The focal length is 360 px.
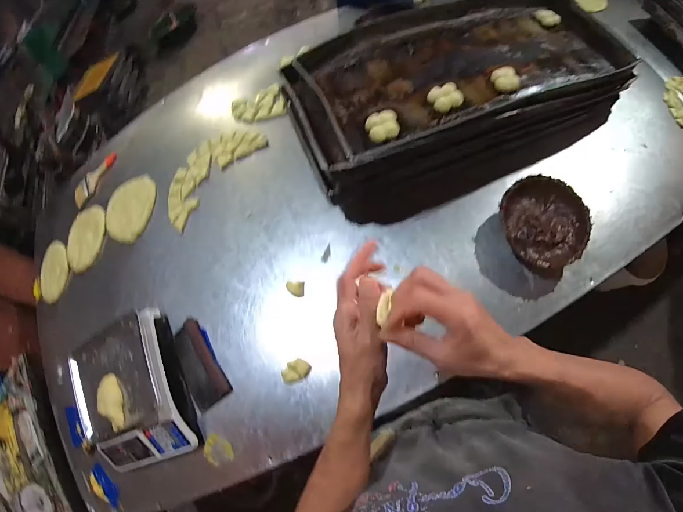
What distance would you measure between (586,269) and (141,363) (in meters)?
1.000

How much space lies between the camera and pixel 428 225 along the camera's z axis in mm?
767

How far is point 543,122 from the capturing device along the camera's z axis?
704 millimetres

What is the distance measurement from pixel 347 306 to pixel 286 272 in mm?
455

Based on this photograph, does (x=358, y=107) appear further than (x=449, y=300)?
Yes

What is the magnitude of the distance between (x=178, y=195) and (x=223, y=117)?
0.271m

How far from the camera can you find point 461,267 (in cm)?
71.6

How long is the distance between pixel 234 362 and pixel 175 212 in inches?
17.42

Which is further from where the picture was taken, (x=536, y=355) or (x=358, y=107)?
(x=358, y=107)

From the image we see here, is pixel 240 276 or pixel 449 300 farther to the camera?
pixel 240 276

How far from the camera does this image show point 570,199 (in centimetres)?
66.4

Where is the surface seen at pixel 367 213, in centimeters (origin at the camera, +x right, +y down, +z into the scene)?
(5.4, -9.1, 76.4)

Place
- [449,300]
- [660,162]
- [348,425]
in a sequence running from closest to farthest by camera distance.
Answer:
1. [449,300]
2. [348,425]
3. [660,162]

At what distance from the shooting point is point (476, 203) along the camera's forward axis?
2.538ft

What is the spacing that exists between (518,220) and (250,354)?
2.141ft

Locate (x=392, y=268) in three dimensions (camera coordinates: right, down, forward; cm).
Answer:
(10.8, 2.7, 74.7)

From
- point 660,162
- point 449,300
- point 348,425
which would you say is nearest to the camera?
point 449,300

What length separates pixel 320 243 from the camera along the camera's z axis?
0.790m

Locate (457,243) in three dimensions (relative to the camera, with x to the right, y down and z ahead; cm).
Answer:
(24.7, -2.8, 73.4)

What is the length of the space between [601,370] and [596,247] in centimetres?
48.3

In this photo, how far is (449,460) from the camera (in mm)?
305

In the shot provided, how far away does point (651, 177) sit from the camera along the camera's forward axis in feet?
2.216

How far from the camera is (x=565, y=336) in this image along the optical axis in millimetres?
1479
